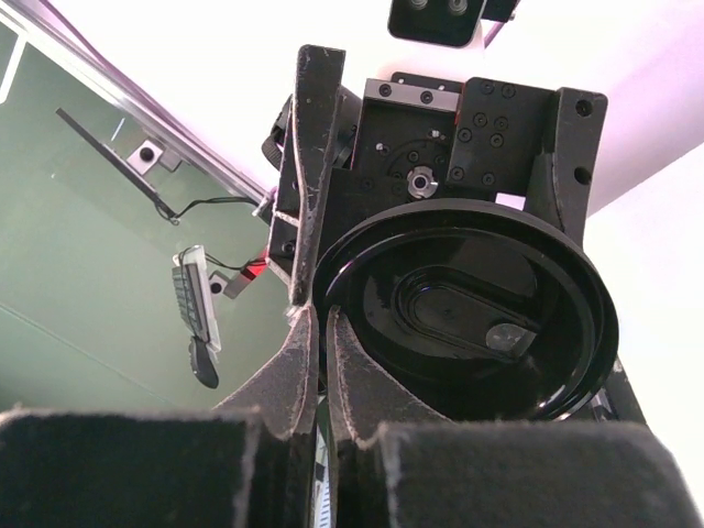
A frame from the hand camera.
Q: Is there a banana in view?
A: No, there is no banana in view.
Q: For this image, determine the depth of the point at (468, 150).
A: The camera is 22.3 cm from the point at (468, 150).
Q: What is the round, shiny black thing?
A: A lid or shallow dish
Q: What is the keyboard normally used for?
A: It is used for typing on a computer.
